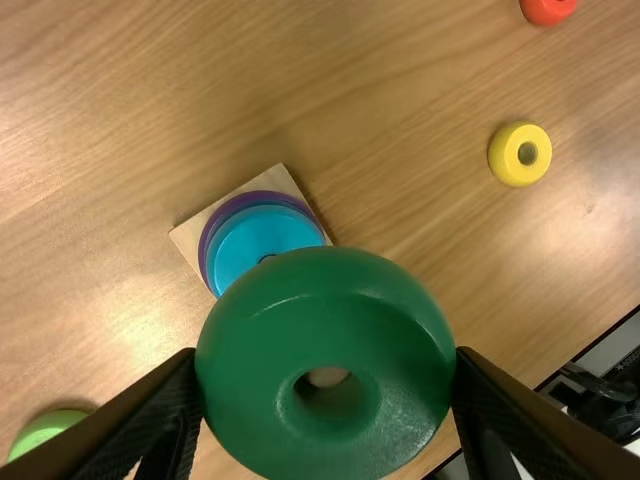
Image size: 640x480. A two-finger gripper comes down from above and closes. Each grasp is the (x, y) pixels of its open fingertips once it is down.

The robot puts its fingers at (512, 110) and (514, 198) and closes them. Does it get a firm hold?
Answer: Yes

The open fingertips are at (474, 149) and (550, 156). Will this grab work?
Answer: Yes

